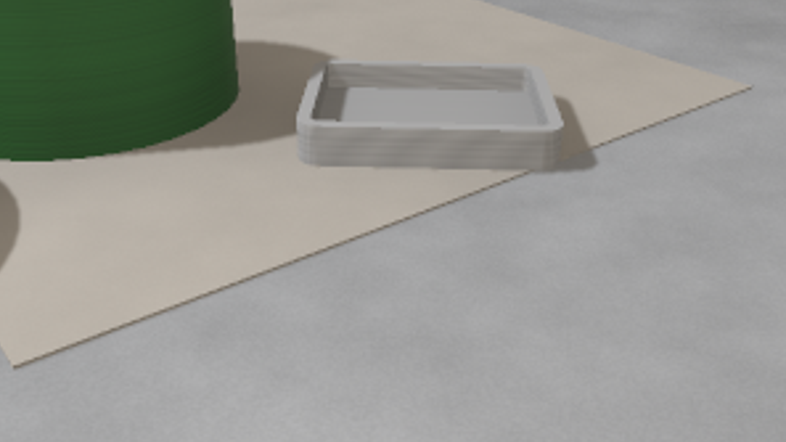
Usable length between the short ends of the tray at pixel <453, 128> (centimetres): 6.7
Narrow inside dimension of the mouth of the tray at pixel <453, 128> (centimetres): 4.8
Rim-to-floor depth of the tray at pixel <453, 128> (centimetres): 0.8
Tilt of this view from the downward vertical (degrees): 60
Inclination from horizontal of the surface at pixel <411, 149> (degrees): 90
